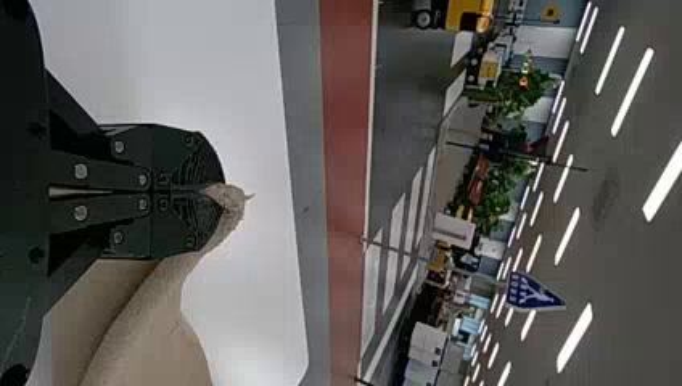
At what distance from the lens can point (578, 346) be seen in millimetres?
4349

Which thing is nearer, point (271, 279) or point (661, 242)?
point (271, 279)

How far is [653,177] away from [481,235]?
669.0 cm

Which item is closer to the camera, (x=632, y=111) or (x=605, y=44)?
(x=632, y=111)

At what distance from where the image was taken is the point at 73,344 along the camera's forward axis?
37.2cm

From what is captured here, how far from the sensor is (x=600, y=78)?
7285 millimetres

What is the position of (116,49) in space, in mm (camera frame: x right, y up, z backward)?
(-229, 146, -352)

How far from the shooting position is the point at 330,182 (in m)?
2.83

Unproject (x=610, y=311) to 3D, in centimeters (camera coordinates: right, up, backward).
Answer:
(295.7, -131.5, -378.5)

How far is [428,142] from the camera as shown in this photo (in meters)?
5.97

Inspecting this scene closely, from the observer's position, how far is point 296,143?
2.21 meters

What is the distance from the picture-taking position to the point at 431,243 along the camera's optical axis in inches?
354.96

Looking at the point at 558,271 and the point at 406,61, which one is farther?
the point at 558,271

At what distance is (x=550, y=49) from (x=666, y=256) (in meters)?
10.97

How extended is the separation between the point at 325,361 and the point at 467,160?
9.03 metres

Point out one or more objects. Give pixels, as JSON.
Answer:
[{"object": "towel", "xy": [161, 320]}]

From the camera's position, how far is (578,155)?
283.87 inches

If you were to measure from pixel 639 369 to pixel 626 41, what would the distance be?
5.75 metres
